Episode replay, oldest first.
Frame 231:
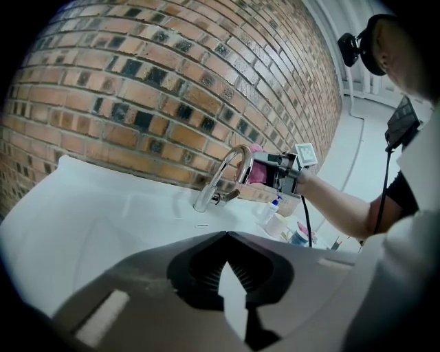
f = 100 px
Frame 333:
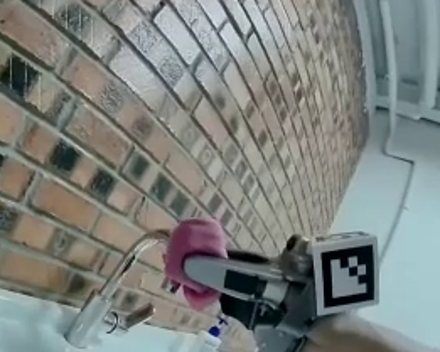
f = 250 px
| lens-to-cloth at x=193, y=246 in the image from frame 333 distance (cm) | 27 |
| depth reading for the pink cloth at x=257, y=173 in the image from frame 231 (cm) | 28 |
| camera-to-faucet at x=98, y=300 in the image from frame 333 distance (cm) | 34 |
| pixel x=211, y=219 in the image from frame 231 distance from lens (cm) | 36 |
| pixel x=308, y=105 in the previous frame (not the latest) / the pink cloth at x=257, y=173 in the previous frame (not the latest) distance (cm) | 62 |
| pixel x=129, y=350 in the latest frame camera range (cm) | 42 |
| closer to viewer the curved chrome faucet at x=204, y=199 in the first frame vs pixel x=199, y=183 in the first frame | curved chrome faucet at x=204, y=199 in the first frame |
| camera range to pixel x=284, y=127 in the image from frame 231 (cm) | 44 |
